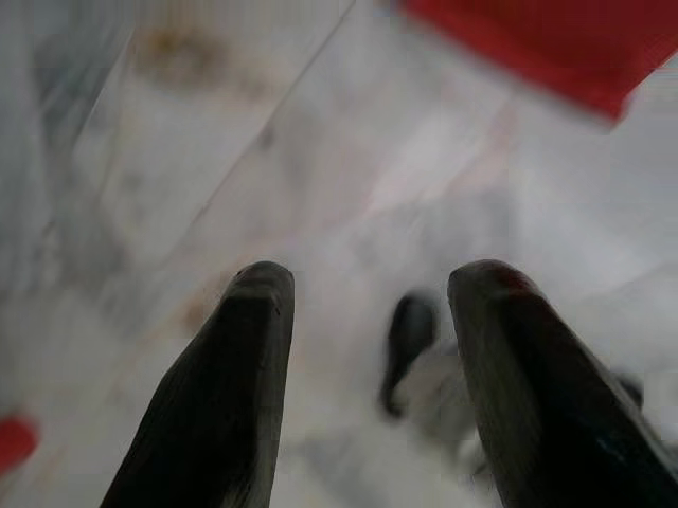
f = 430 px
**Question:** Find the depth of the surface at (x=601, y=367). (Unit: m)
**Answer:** 0.064

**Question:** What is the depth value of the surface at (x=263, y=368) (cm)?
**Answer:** 6.4

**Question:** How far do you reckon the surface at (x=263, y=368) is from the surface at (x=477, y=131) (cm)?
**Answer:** 61.6

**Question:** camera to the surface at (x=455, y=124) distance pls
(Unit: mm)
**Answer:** 614

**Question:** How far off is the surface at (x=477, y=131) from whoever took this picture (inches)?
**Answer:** 24.1

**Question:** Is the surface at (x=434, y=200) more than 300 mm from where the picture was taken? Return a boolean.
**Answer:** True

